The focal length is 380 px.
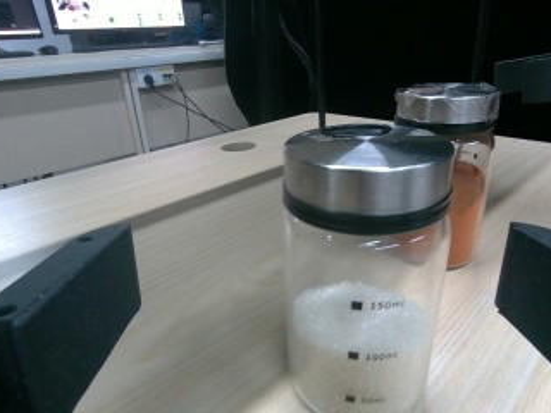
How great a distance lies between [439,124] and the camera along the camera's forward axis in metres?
0.177

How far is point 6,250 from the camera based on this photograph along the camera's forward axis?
0.276 meters

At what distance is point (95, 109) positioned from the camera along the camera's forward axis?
1582mm

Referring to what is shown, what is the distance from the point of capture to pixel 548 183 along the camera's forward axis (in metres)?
0.355

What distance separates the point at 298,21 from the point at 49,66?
0.957 metres

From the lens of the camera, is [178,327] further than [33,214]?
No

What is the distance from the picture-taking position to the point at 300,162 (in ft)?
0.342

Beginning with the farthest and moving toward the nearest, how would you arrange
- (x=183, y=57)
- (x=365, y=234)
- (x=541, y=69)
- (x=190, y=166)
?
(x=183, y=57)
(x=190, y=166)
(x=541, y=69)
(x=365, y=234)

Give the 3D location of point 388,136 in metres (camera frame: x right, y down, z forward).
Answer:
(0.036, -0.022, 0.119)

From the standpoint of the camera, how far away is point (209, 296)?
21.3cm

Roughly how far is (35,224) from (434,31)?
3.788ft

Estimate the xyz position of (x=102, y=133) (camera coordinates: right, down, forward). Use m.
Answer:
(-0.743, -0.315, 1.624)

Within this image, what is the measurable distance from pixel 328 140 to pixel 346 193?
24 mm

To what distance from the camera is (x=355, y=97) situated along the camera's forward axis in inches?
53.87

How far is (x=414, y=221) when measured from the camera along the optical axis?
0.102 meters

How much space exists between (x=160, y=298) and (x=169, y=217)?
0.108 m

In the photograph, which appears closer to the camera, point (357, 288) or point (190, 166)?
point (357, 288)
